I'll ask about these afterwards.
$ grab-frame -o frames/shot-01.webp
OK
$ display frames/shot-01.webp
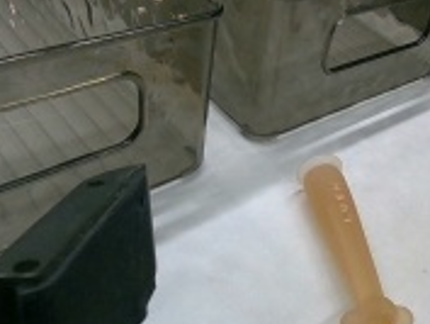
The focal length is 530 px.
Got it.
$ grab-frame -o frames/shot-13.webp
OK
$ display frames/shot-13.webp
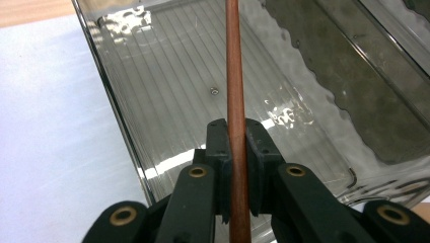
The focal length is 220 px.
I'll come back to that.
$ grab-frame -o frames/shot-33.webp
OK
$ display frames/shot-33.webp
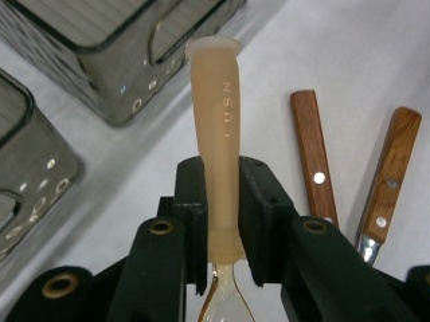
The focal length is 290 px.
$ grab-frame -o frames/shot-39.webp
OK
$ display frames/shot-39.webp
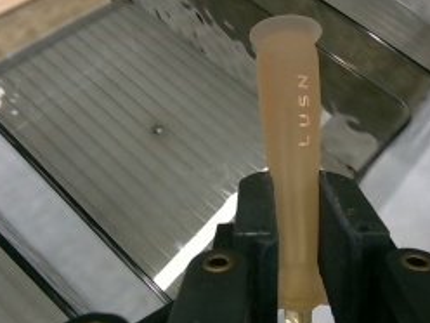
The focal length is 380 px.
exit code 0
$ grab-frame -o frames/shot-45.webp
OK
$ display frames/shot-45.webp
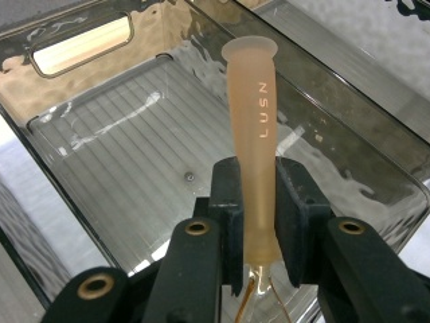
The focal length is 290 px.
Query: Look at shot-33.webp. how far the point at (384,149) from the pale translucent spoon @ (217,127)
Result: Approximately 155 millimeters
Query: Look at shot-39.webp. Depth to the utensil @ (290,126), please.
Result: Approximately 92 millimeters
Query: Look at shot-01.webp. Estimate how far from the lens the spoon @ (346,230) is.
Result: Approximately 199 millimeters
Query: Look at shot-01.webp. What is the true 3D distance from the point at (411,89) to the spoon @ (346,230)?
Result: Approximately 146 millimeters
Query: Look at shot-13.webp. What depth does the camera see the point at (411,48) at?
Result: Approximately 253 millimeters
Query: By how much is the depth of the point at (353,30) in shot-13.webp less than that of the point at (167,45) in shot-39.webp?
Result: 144 millimeters
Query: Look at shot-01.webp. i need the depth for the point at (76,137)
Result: Approximately 184 millimeters
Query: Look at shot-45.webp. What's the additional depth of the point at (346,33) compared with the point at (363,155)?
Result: Approximately 154 millimeters
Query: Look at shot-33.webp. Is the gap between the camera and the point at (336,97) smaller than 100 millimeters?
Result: No
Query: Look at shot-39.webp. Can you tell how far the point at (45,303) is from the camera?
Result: Approximately 216 millimeters
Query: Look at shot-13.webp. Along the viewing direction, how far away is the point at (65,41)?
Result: Approximately 213 millimeters
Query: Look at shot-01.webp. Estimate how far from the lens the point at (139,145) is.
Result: Approximately 204 millimeters
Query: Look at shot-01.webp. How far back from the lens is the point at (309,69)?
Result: Approximately 239 millimeters
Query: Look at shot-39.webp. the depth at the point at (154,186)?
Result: Approximately 251 millimeters
